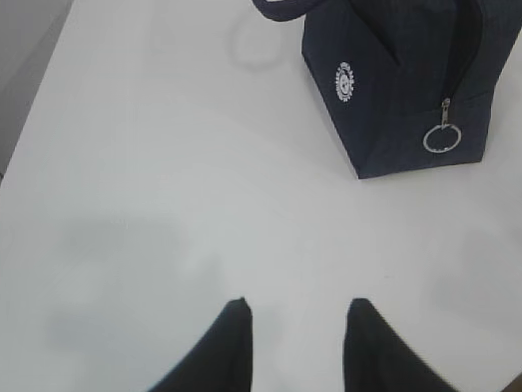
Operator: Relative to the bag at <406, 56>, is the camera's pointing error a leftward one?
Options: yes | no
Robot: yes
Operator: If this photo were flipped left-to-right, on which side would the bag at <406, 56> appear, left or right?
Options: right | left
Robot: left
